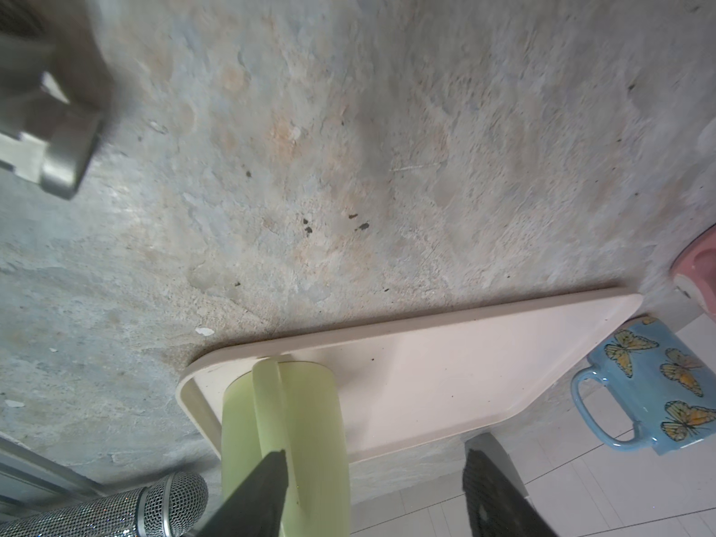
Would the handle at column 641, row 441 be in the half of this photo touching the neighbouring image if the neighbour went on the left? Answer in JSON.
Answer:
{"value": "no"}
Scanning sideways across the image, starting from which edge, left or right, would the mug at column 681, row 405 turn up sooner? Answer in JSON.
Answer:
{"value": "right"}
